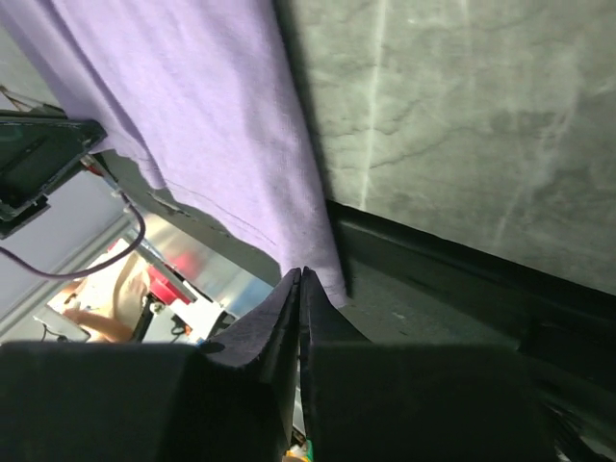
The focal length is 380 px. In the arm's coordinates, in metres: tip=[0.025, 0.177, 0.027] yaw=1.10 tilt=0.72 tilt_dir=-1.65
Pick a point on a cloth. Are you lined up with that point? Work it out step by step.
Cloth: at (185, 81)
Spot straight below the gripper: (331, 243)
Error right in the picture ≈ -0.063 m
Error up in the picture ≈ 0.050 m
Picture right, in the arm's axes = (cos(yaw), sin(yaw)) = (cos(1.10), sin(1.10)) = (0.454, 0.891)
Picture up, in the arm's axes = (-sin(yaw), cos(yaw)) = (-0.891, 0.454)
Move = error right × picture right + error up × picture up = -0.063 × (0.454, 0.891) + 0.050 × (-0.891, 0.454) = (-0.073, -0.033) m
New position = tip + move = (0.025, 0.177) + (-0.073, -0.033) = (-0.048, 0.144) m
Distance to move = √((-0.073)² + (-0.033)²) = 0.080 m
Lined up (within 0.02 m)? 0.080 ≥ 0.02, so no
